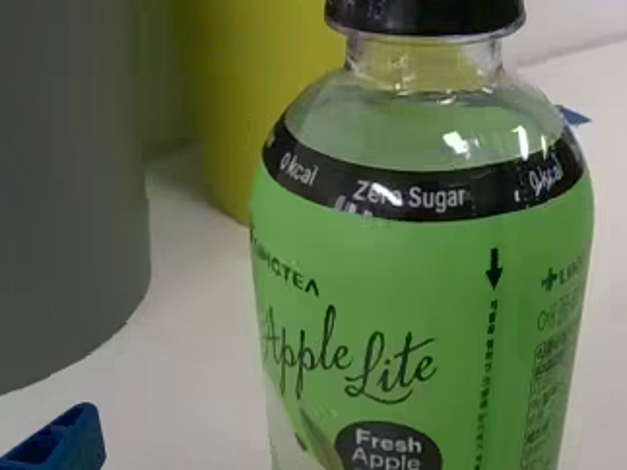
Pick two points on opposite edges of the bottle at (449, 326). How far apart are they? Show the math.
Real span ≈ 5.7 cm
Edge pixels: (259, 326), (577, 326)
Span in pixels = 577 − 259 = 318 px
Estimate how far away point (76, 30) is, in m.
0.276
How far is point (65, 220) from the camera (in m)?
0.300
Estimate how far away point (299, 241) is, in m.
0.120
